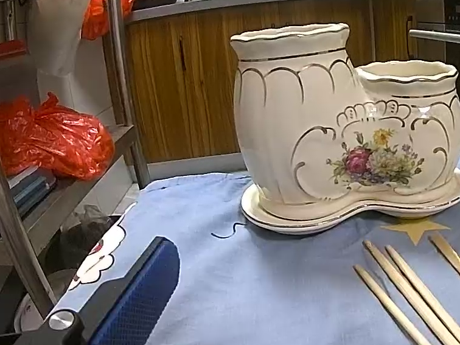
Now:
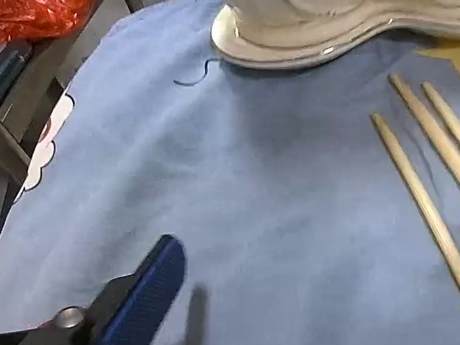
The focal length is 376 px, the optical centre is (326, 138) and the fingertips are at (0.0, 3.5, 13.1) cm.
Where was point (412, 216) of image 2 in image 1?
[380, 316]
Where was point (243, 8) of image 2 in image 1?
[270, 189]
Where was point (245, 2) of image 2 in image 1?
[272, 185]
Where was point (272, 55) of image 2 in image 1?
[286, 223]
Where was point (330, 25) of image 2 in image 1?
[326, 206]
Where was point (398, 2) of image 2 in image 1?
[371, 192]
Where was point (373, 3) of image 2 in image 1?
[355, 193]
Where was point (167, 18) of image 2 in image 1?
[201, 189]
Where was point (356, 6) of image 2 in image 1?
[344, 194]
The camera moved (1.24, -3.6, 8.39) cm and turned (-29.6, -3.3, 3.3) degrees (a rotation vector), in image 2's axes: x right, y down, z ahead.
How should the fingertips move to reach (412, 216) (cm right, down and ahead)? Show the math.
In image 1: (380, 316)
Lens distortion: too large to triangulate
Estimated depth ≈ 12.9 cm
Right of the camera ≈ 3.1 cm
Down from the camera ≈ 2.7 cm
Offset = (right, down, depth) − fingertips = (3.1, 2.7, 12.9) − (0.0, 3.5, 13.1) = (3.1, -0.8, -0.2) cm
Between the fingers? maybe
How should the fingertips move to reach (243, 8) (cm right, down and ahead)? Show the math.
In image 1: (270, 189)
Lens distortion: too large to triangulate
Estimated depth ≈ 16.6 cm
Right of the camera ≈ -3.9 cm
Down from the camera ≈ -6.1 cm
Offset = (right, down, depth) − fingertips = (-3.9, -6.1, 16.6) − (0.0, 3.5, 13.1) = (-3.9, -9.6, 3.5) cm
Between the fingers? no
